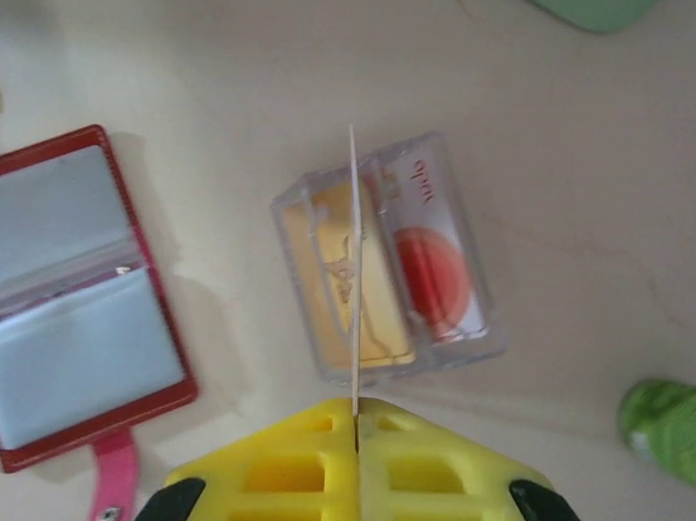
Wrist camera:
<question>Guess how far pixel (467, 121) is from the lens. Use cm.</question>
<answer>Roughly 28.4 cm from the viewpoint.</answer>
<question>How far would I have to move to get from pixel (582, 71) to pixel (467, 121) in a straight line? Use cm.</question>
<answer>Roughly 7.8 cm.</answer>
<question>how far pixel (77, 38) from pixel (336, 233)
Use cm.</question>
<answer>About 18.3 cm apart.</answer>
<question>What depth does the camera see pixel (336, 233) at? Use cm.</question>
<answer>Looks like 24.2 cm.</answer>
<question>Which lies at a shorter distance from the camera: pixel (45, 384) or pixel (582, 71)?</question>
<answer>Closer: pixel (45, 384)</answer>
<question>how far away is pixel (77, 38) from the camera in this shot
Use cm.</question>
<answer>About 26.9 cm from the camera.</answer>
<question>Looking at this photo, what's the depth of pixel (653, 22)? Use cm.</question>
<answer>Roughly 29.6 cm from the viewpoint.</answer>
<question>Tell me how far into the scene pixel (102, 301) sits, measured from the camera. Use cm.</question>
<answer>Pixel (102, 301) sits about 25.4 cm away.</answer>
